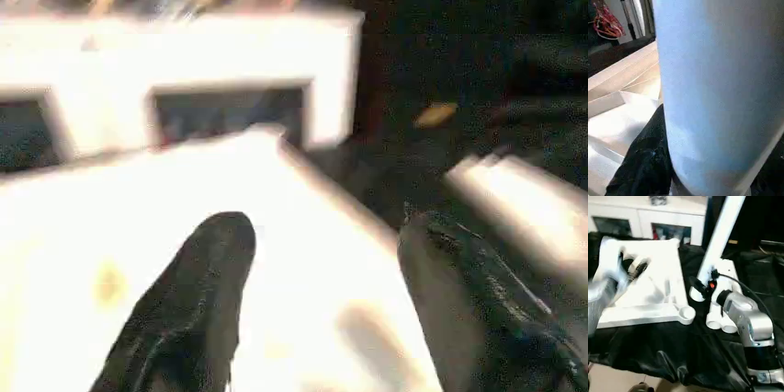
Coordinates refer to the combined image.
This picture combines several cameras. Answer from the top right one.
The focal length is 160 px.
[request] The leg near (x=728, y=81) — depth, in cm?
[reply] 4.2 cm
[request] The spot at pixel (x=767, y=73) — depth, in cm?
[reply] 3.9 cm
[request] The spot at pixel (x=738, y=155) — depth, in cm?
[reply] 5.6 cm
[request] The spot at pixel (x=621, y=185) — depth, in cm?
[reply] 5.8 cm
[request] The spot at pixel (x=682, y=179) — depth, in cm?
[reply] 7.4 cm
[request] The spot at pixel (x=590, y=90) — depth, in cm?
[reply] 36.7 cm
